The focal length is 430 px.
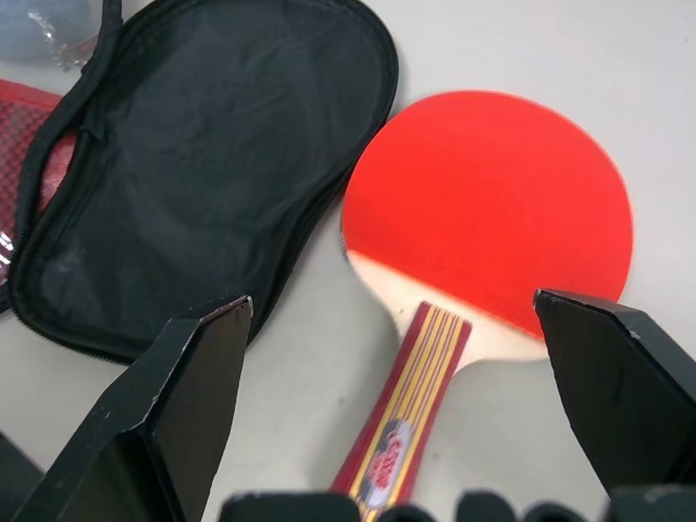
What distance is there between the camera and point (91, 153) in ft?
0.760

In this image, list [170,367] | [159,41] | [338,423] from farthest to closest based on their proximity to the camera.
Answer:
[159,41]
[338,423]
[170,367]

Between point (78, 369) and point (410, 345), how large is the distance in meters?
0.149

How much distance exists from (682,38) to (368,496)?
0.352m

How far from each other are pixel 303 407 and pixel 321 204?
0.336 feet

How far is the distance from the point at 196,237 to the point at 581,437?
0.611ft

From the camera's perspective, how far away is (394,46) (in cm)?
26.6

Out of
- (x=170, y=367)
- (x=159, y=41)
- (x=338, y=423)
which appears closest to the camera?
(x=170, y=367)

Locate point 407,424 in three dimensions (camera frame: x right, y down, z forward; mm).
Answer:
(27, 69, 179)

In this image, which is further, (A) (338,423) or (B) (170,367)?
(A) (338,423)

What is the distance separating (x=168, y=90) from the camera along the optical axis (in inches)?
9.94

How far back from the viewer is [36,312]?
197 millimetres

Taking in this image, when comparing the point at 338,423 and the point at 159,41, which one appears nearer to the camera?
the point at 338,423

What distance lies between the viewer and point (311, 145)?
0.241m

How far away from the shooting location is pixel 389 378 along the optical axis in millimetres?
189

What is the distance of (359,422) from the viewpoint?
0.618 ft

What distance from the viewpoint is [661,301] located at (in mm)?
213

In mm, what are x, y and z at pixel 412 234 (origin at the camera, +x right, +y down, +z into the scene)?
(35, -13, 211)

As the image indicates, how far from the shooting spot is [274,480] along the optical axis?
0.178 meters

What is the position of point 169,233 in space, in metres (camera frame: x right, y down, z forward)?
(-0.088, -0.014, 0.216)

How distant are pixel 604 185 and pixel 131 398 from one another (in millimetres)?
244

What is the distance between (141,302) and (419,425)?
0.138 metres
